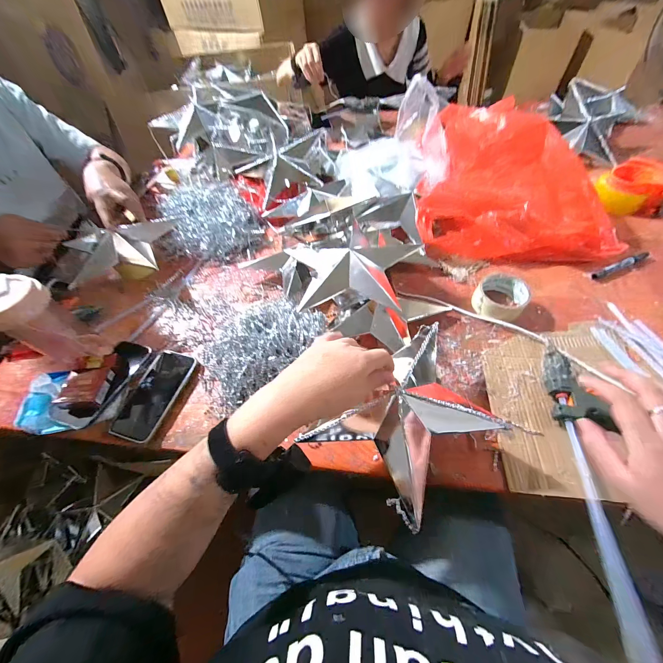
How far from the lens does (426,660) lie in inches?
6.81

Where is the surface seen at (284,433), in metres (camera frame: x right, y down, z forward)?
(-0.043, 0.095, 0.262)

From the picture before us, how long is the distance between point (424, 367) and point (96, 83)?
7.639 feet

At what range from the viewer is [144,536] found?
0.23 metres

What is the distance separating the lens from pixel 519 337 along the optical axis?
489 mm

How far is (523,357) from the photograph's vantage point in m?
0.47

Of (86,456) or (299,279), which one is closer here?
(299,279)

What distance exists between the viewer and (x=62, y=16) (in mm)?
1356

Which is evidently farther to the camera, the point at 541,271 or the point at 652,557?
the point at 541,271

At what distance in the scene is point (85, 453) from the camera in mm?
1153

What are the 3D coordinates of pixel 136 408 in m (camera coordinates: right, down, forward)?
(-0.346, 0.137, 0.500)

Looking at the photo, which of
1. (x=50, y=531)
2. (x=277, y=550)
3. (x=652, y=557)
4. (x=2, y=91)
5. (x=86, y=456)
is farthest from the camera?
(x=86, y=456)

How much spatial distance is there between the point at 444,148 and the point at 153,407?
85.4cm

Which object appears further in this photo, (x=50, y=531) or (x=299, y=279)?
(x=50, y=531)

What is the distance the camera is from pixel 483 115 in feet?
2.09

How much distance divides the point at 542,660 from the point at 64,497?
1490 millimetres

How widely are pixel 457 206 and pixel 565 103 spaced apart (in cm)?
57.6

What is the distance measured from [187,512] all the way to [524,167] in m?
0.84

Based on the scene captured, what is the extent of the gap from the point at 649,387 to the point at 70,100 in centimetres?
237.0

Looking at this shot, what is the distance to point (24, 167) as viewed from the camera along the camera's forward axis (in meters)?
0.76

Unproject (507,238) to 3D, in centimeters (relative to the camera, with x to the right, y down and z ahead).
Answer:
(34.9, -18.5, 56.0)

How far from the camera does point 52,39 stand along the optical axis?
1326 mm

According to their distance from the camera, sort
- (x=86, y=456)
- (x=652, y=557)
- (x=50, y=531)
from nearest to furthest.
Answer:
(x=652, y=557) < (x=50, y=531) < (x=86, y=456)
